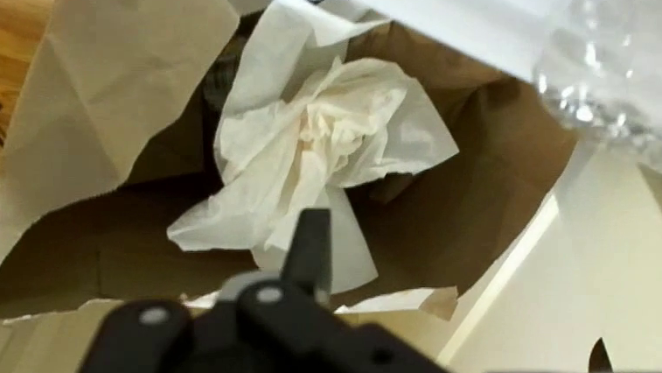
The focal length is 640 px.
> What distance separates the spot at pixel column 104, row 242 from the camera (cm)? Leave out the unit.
41.8
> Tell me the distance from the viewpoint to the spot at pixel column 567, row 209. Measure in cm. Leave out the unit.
51.9
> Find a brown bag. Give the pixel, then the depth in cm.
column 118, row 36, 40.0 cm
